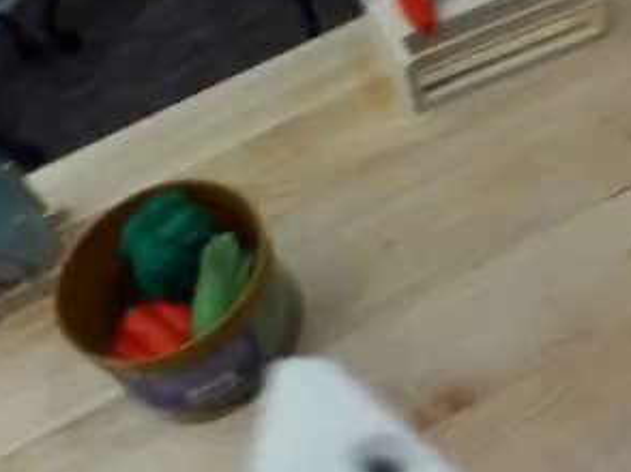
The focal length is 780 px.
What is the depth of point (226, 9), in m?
2.313
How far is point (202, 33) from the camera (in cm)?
226.5
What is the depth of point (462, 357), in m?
0.525
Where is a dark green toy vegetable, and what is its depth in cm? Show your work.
Pixel: (170, 241)
Edges: (140, 291), (186, 194)
Span in pixels = sqrt((186 - 140)^2 + (291 - 194)^2) = 107 px
Real span: about 7.0 cm
Depth = focal length * real span / span in pixels = 780 * 7.0 / 107 = 51.0 cm
